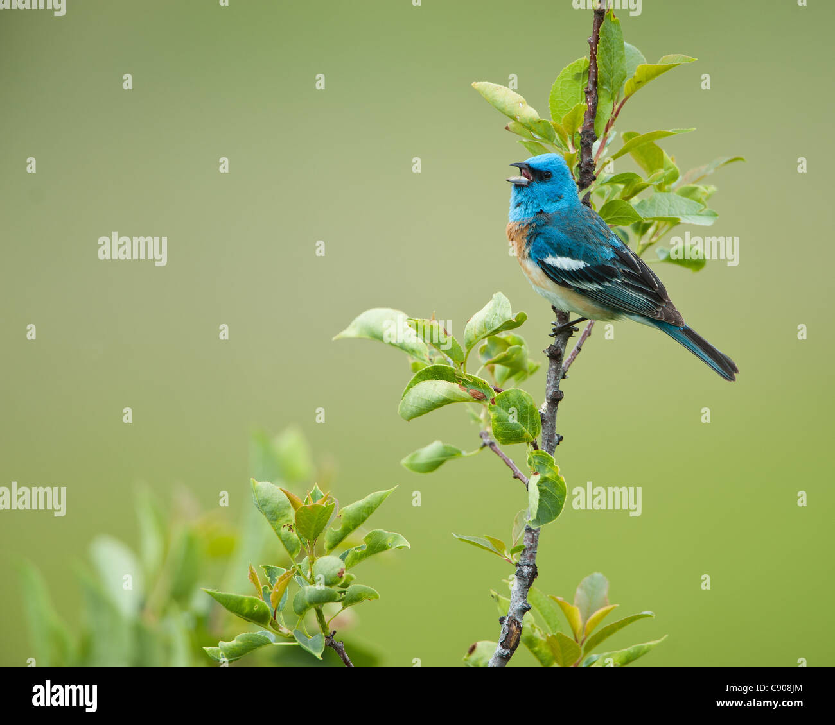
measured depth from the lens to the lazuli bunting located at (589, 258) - 484 mm
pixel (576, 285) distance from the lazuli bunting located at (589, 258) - 15 mm
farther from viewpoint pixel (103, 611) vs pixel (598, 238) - pixel (598, 238)
